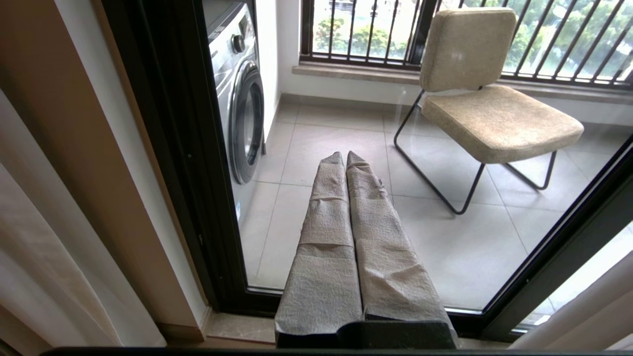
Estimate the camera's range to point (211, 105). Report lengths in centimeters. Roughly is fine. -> That's 65 centimeters.
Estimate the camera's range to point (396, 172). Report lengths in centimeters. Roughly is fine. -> That's 186 centimeters.
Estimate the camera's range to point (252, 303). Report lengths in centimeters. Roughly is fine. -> That's 120 centimeters.
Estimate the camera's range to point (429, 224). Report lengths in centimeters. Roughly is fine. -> That's 162 centimeters.
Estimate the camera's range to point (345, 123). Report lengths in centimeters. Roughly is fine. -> That's 214 centimeters.
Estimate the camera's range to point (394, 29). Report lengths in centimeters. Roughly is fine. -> That's 209 centimeters.
